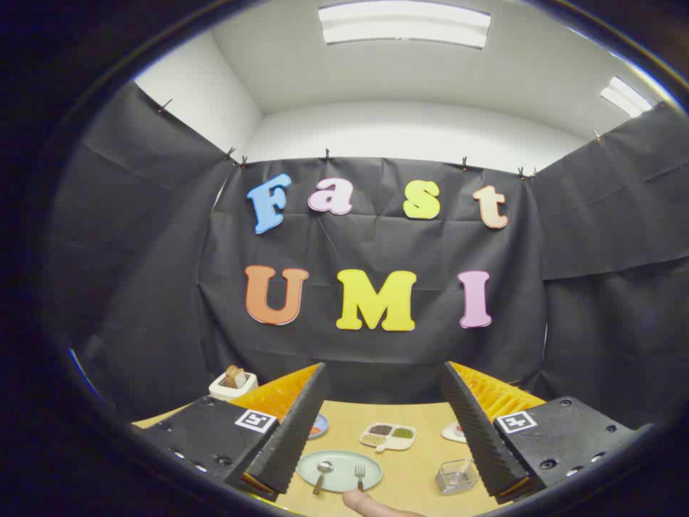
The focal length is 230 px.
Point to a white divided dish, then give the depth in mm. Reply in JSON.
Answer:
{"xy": [388, 435], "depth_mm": 515}

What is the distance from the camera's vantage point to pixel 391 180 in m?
1.208

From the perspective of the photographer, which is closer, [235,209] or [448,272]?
[448,272]

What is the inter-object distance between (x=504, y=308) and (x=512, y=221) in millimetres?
573

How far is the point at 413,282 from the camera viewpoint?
102.2 centimetres

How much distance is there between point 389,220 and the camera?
1.123 meters

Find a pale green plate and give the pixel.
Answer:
(339, 472)

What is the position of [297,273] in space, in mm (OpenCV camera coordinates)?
(-219, 76, 1054)

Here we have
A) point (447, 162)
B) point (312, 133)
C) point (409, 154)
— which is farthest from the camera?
point (312, 133)

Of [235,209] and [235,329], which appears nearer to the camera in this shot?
[235,329]

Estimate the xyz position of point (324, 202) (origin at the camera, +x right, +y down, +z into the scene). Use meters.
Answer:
(-0.115, -0.332, 1.171)

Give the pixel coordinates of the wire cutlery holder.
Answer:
(458, 475)

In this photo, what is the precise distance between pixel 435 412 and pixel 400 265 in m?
0.774

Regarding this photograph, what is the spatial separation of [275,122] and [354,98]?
80.9cm

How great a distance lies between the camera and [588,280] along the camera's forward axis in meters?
0.588

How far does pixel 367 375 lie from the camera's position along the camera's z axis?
0.911m

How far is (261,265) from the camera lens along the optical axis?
108.1 cm

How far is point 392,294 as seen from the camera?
101.3 cm

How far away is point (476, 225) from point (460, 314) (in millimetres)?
556

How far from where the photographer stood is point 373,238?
1.098 m
